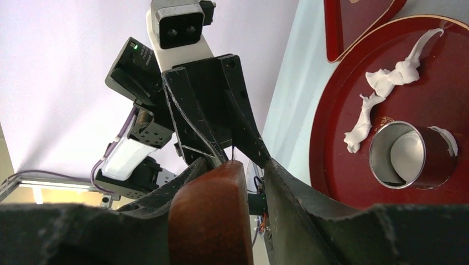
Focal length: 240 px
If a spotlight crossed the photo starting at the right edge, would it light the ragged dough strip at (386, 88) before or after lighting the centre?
Before
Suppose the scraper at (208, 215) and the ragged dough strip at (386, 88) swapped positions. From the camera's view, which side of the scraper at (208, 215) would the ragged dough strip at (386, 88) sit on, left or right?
Left
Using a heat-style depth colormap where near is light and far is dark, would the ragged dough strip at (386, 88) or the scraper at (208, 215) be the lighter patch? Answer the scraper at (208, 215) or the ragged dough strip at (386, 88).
The scraper
